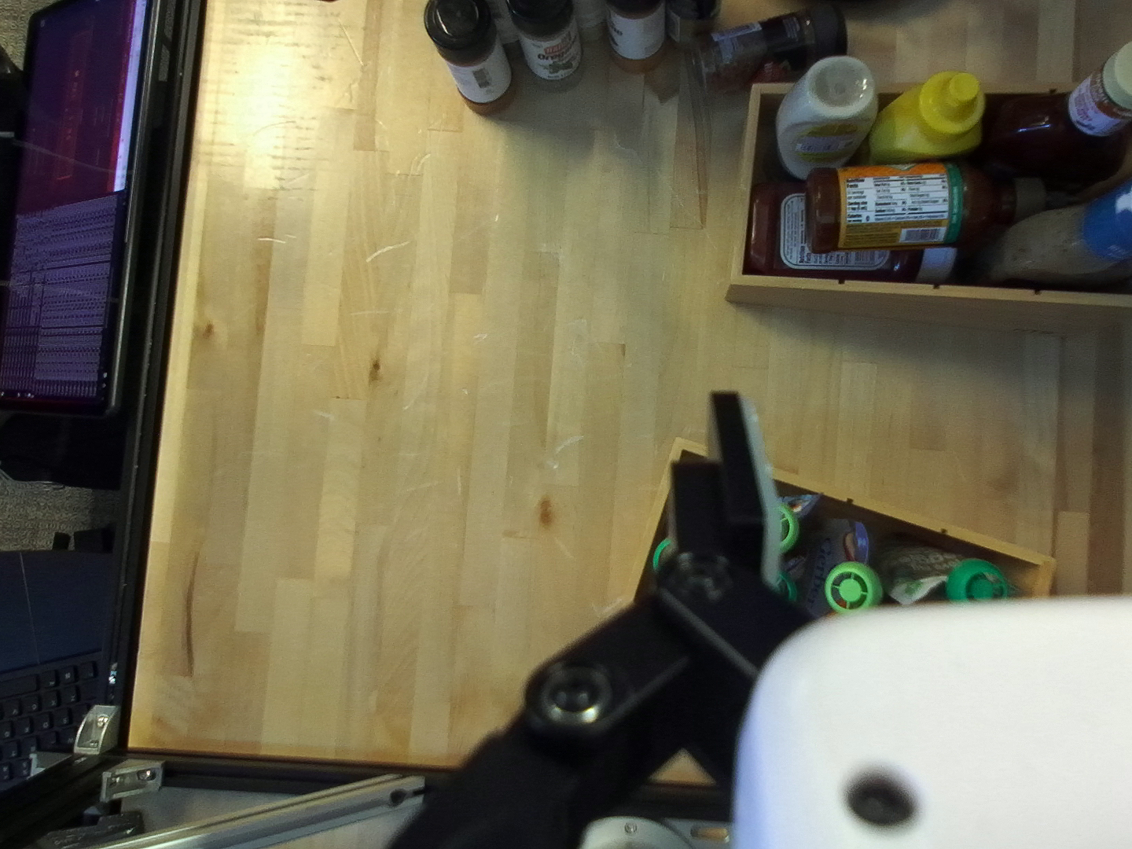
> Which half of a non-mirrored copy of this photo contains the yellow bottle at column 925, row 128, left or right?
Right
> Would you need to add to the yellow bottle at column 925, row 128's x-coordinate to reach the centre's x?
No
